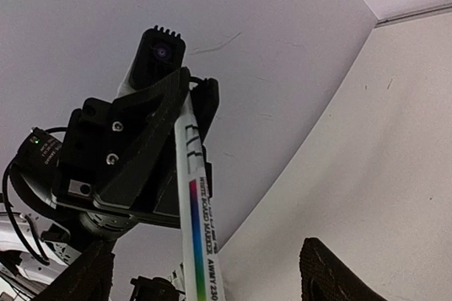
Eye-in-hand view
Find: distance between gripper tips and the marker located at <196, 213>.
It's 19 mm.

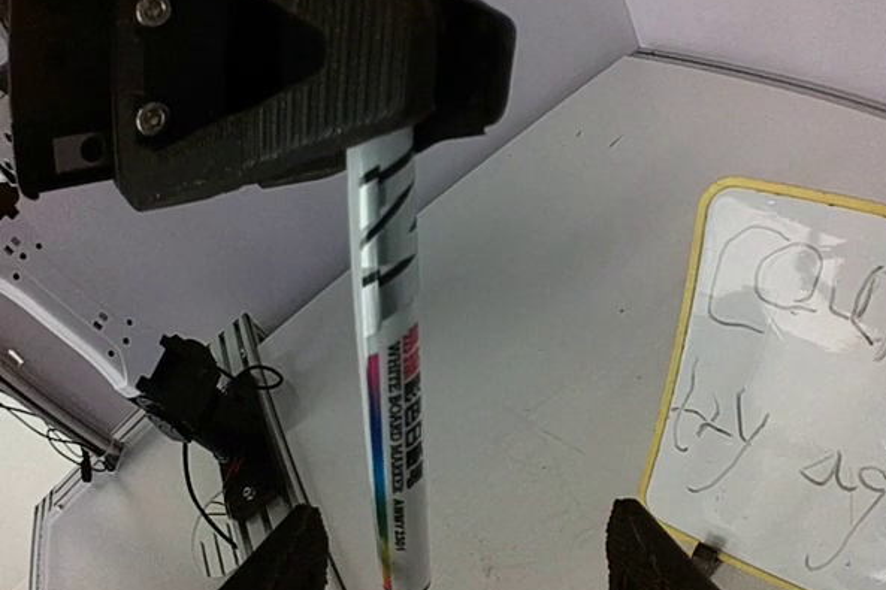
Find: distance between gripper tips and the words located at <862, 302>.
It's 200 mm.

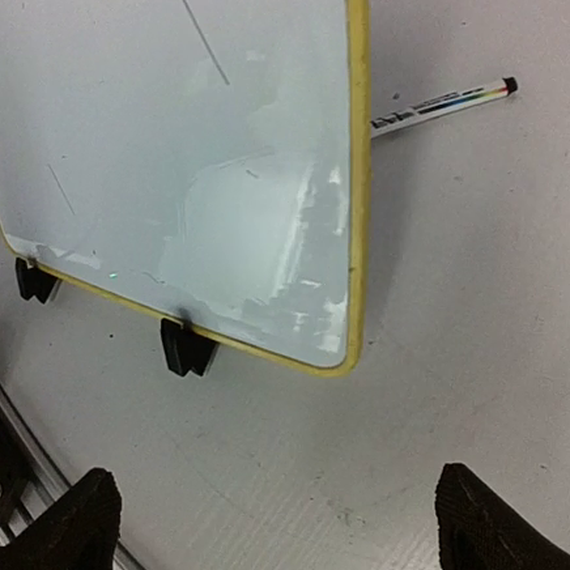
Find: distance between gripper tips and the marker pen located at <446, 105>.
It's 234 mm.

